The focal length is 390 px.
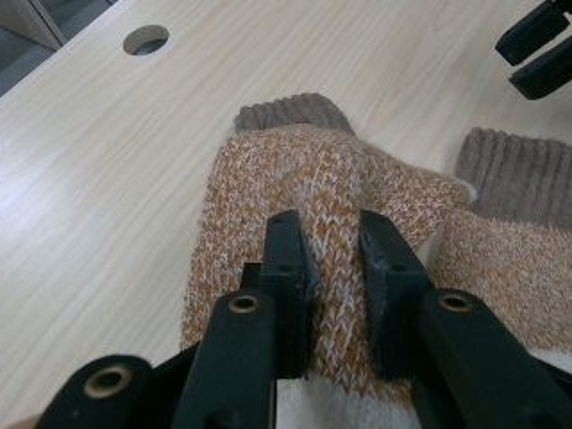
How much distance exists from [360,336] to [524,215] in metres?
0.206

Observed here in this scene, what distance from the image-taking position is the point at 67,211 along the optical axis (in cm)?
30.6

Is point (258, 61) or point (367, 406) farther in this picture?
point (258, 61)

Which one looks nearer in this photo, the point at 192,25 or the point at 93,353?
the point at 93,353

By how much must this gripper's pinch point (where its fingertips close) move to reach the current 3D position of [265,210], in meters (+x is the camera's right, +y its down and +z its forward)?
(-0.019, -0.009, 0.020)

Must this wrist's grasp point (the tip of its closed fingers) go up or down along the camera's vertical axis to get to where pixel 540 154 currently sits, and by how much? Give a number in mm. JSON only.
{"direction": "up", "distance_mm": 48}

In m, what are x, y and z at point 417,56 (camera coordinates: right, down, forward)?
(0.119, -0.143, 0.346)

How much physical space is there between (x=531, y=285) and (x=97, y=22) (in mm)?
486

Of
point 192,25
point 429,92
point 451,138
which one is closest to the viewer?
point 451,138

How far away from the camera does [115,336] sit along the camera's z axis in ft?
0.817

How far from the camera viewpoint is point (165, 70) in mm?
378

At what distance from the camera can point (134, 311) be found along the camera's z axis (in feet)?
0.841

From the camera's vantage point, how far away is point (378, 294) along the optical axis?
0.081m

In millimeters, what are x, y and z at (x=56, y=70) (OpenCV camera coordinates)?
(-235, -148, 401)

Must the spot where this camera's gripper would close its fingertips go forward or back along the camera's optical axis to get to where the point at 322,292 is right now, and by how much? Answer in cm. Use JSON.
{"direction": "back", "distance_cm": 2.3}

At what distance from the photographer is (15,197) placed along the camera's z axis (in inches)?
12.58

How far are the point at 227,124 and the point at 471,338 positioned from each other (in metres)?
0.298

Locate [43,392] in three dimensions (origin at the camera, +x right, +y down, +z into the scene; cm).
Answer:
(-14.7, 10.8, 23.7)

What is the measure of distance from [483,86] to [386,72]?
0.081 meters

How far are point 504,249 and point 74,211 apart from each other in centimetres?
30.7

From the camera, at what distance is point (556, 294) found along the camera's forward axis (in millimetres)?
215

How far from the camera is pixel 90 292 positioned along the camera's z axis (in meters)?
0.267

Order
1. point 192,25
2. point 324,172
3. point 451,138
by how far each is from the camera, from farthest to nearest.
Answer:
1. point 192,25
2. point 451,138
3. point 324,172

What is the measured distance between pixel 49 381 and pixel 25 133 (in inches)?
9.11

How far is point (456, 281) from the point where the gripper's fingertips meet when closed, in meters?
0.145

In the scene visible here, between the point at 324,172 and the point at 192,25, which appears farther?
the point at 192,25

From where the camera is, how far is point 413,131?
303 mm
